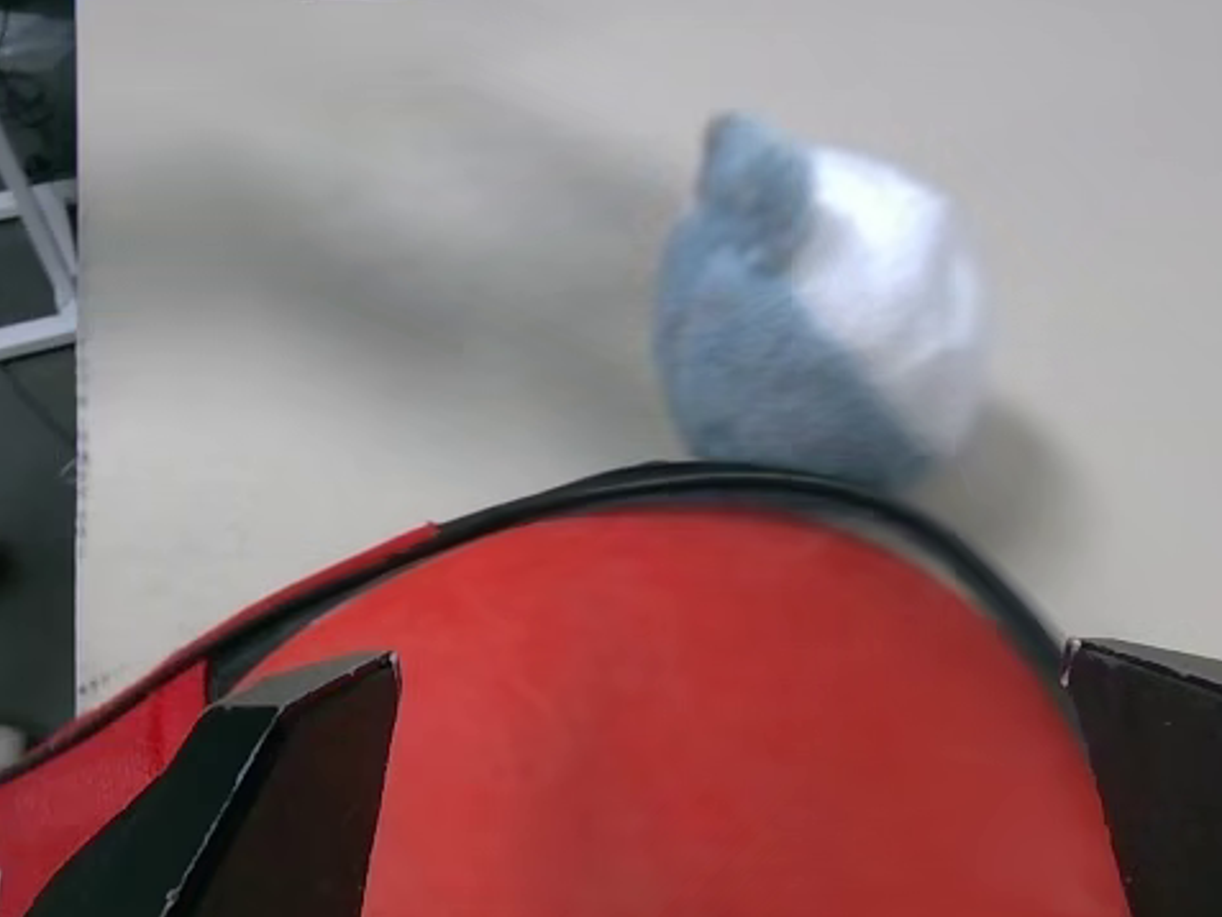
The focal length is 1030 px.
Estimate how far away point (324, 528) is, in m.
0.229
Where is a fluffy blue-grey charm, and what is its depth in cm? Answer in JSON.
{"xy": [818, 295], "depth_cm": 20.6}
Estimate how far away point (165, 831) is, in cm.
6.7
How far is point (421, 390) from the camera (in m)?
0.259
